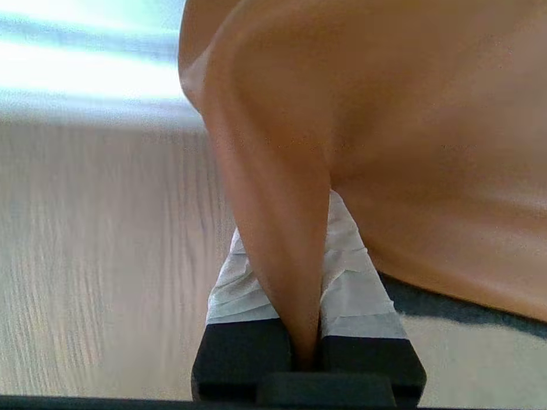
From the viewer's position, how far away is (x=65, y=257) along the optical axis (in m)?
0.257

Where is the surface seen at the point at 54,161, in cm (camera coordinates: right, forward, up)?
(-14.5, 24.2, 2.9)

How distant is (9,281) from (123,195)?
0.101 m

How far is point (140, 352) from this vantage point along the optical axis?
11.11 inches

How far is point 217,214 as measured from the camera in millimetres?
271

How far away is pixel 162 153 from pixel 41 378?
194 mm

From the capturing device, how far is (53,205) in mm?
248

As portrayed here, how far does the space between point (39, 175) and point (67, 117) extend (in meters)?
0.043

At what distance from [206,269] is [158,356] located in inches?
3.15

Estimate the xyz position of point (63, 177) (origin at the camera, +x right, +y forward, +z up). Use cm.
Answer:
(-14.1, 24.6, 1.8)

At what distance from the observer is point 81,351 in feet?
0.896

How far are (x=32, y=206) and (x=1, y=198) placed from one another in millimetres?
20

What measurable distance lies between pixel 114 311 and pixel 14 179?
0.374 ft

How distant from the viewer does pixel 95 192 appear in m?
0.252

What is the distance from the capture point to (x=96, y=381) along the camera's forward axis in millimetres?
280

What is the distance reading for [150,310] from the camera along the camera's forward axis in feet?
0.908

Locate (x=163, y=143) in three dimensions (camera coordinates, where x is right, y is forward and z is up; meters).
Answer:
(-0.075, 0.254, 0.042)

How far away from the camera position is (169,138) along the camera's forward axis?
0.833 feet
